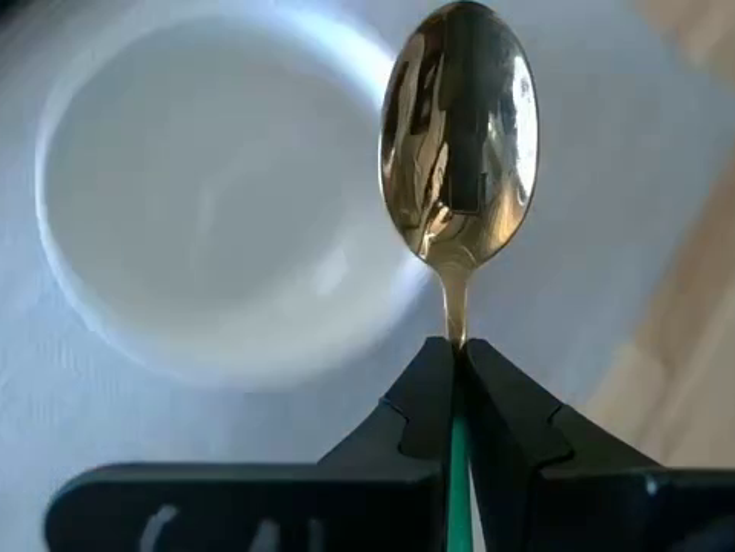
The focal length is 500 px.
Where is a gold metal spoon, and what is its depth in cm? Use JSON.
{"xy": [461, 106], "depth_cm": 9.8}
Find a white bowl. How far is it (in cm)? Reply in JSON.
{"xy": [236, 269], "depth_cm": 26.2}
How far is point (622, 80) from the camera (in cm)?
30.7
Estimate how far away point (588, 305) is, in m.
0.285
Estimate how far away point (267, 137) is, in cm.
27.4
